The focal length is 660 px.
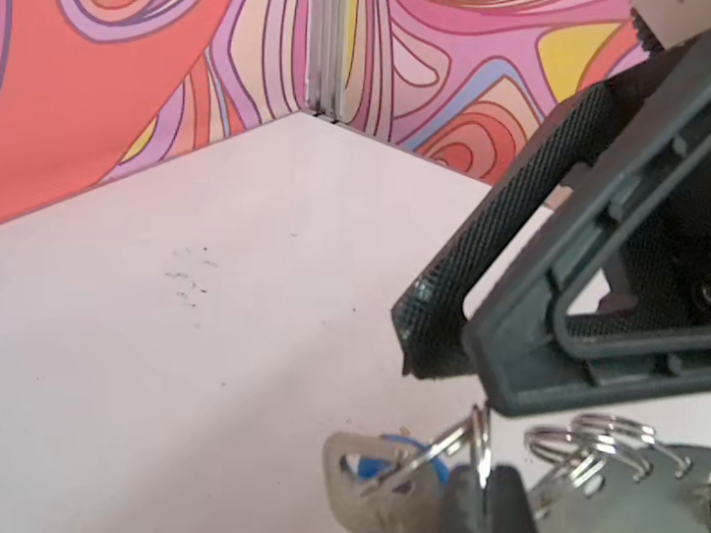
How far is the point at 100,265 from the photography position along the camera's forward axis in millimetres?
566

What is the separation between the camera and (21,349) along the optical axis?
0.49 meters

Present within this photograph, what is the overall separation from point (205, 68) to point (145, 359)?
36.9 cm

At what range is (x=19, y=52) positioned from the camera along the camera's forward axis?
596mm

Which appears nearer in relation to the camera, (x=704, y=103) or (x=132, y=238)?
(x=704, y=103)

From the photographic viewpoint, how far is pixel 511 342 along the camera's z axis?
0.10m

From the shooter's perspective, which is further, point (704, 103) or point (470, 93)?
point (470, 93)

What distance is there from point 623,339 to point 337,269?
463 mm

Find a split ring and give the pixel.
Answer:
(475, 437)

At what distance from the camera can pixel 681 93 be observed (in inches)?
4.20

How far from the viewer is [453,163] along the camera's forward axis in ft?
2.67

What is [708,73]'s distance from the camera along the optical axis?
0.338 feet

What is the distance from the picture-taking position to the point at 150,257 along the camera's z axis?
1.882 ft

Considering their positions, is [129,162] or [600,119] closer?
[600,119]

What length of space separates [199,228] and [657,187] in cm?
53.9

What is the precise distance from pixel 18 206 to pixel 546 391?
2.093 feet

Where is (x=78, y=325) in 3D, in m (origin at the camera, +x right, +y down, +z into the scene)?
(-0.181, 0.031, 0.507)

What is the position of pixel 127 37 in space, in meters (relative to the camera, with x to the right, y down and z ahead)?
(-0.215, -0.210, 0.662)
